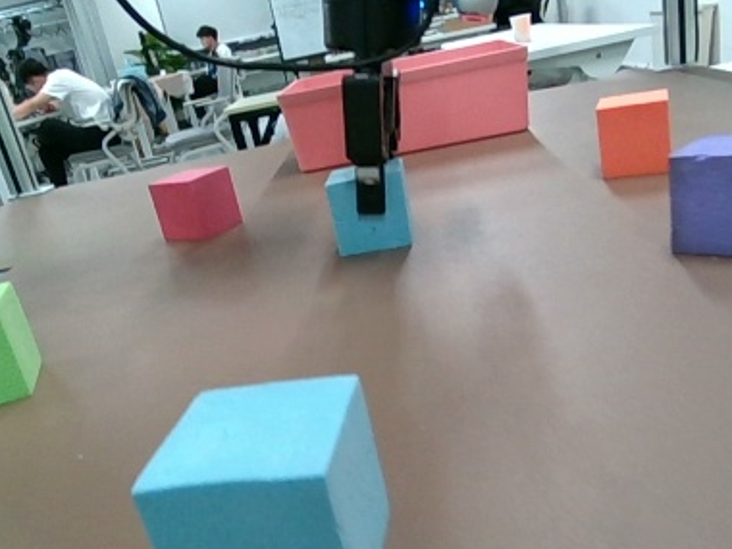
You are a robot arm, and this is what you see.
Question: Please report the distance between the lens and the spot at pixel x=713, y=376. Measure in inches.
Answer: 12.6 in.

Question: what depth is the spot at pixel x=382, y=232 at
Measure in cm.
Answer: 59.3 cm.

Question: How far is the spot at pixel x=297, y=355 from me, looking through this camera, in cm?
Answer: 43.5 cm.

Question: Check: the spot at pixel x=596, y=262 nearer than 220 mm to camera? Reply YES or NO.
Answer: NO.

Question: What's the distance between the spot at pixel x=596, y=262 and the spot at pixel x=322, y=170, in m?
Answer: 0.560 m.

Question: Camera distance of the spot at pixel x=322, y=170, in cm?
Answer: 98.5 cm.

